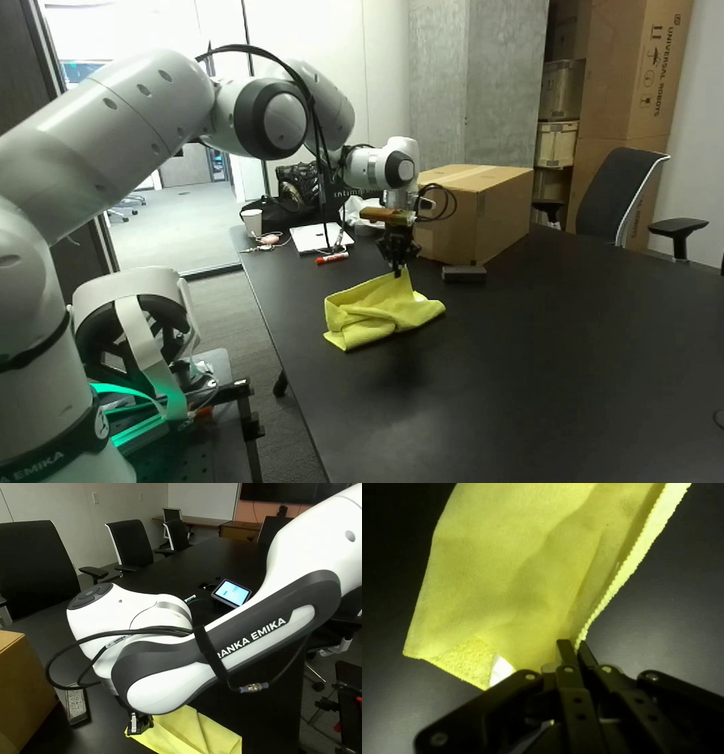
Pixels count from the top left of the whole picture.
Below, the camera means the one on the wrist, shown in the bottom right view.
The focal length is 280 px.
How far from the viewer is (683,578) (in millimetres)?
257

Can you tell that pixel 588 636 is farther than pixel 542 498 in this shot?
Yes

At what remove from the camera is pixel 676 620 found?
26.3cm

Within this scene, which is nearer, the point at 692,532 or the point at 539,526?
the point at 539,526

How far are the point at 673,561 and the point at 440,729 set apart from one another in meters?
0.24

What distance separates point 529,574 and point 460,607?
0.207 feet

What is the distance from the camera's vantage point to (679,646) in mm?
268

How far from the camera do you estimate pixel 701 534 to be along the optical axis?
250 mm

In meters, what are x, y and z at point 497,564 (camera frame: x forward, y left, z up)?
(0.218, 0.036, 0.043)

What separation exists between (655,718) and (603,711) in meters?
0.04

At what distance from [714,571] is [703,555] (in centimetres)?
1.8

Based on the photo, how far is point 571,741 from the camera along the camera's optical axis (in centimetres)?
7.6

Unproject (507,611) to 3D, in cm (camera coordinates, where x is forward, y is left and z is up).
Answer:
(22.3, 2.9, 0.5)

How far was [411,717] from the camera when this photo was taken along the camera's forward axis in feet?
0.87

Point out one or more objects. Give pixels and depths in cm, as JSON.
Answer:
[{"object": "white tag", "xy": [501, 670], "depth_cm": 24.9}]

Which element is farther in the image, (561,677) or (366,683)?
(366,683)

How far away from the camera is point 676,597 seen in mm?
259

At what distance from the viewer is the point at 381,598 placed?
0.24m
